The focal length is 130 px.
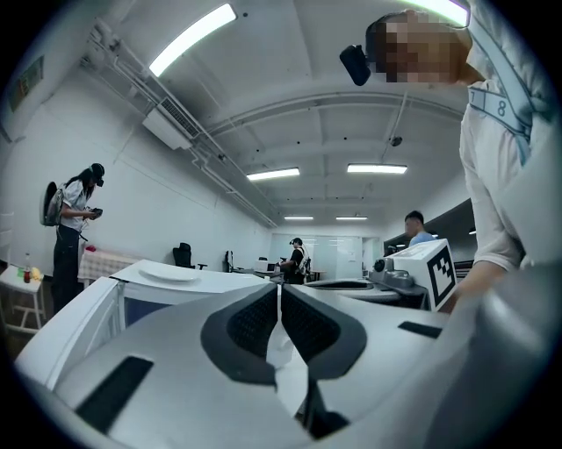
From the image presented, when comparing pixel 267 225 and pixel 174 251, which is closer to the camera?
pixel 174 251

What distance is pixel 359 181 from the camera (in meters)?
3.974

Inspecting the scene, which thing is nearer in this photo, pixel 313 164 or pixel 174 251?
pixel 174 251

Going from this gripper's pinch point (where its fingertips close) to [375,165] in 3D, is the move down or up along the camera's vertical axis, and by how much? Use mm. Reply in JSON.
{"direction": "up", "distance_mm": 1128}

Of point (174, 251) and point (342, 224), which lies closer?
point (174, 251)

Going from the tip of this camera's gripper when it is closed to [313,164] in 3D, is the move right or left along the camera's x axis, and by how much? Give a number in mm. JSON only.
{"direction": "right", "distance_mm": 931}

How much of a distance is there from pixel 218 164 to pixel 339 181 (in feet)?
12.718

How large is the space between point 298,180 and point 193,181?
3.258 meters

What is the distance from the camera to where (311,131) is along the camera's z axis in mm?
2525

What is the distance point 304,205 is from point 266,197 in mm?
2271

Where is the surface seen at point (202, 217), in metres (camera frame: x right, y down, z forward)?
(-2.087, -0.110, 3.244)

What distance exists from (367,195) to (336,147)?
10.281 feet

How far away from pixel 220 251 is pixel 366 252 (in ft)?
19.588

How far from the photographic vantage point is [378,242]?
5.269 m

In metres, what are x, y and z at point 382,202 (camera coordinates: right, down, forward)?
(4.379, -0.861, 4.876)

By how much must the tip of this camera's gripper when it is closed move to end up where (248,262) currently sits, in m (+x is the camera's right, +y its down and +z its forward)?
(-1.367, 1.643, 5.201)

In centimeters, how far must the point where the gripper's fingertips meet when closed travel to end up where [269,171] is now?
298.2

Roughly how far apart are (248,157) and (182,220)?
2.414 metres

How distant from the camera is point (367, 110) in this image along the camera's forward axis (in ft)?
5.744

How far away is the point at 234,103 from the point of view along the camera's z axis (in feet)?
5.937

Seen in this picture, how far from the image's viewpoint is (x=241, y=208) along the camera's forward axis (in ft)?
15.844

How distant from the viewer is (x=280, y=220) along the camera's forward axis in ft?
21.511

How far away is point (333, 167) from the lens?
361.8 cm

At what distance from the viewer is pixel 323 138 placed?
2665 mm

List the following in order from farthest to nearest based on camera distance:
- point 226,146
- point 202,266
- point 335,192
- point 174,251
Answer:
point 335,192 → point 226,146 → point 202,266 → point 174,251

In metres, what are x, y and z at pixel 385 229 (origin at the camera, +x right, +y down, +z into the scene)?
(4.847, 0.340, 5.245)

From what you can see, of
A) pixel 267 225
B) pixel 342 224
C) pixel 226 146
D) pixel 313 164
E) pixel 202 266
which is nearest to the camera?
pixel 202 266
